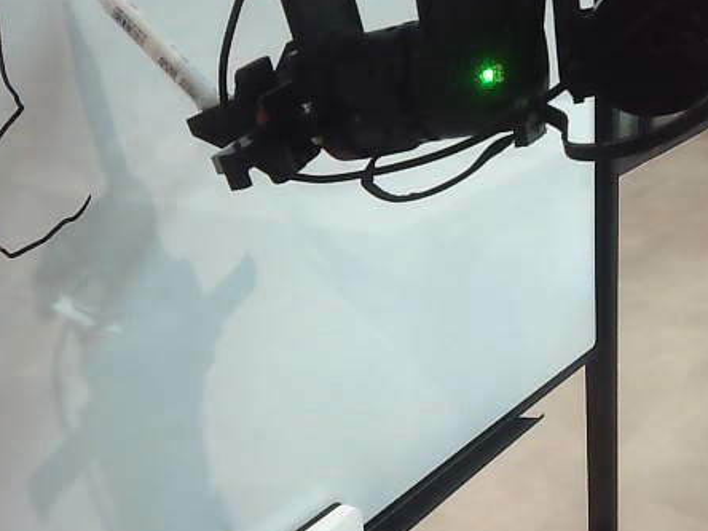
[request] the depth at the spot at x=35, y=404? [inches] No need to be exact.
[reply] Roughly 18 in.
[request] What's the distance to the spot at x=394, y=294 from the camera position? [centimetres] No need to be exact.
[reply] The camera is 68 cm from the spot at x=394, y=294.
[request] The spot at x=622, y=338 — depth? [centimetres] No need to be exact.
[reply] Roughly 243 cm from the viewpoint.
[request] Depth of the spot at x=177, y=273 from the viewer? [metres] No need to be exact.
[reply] It's 0.51 m away.
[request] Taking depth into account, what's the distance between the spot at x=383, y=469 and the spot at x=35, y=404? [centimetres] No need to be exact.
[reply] About 36 cm, straight-line.
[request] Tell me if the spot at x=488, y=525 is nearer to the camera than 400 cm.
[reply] Yes.
